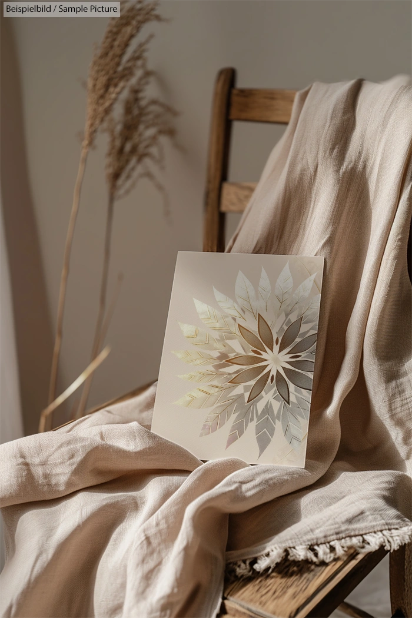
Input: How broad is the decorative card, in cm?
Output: Roughly 19 centimetres.
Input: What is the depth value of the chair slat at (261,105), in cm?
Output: Roughly 126 centimetres.
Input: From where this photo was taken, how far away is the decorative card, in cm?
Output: Roughly 104 centimetres.
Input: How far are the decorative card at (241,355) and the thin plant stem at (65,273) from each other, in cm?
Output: Roughly 52 centimetres.
